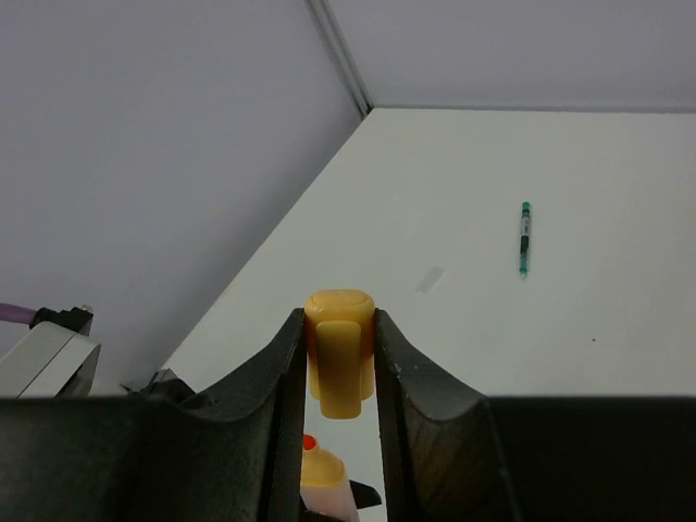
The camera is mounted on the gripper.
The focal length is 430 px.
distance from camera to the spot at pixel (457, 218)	608 mm.
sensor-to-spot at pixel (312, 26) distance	802 mm.
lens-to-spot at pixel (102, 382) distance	677 mm.
